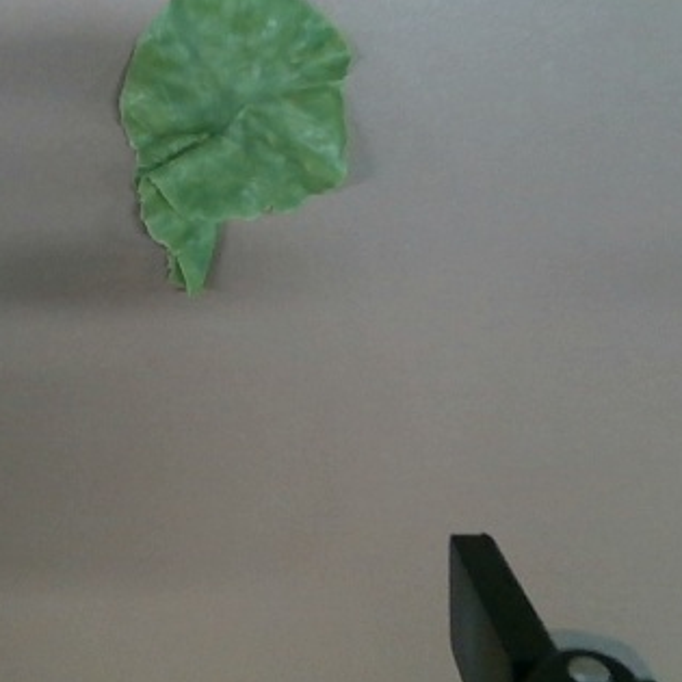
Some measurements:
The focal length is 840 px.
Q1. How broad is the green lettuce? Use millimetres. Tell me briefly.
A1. About 116 mm across.

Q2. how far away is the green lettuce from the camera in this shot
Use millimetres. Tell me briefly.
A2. Roughly 388 mm.

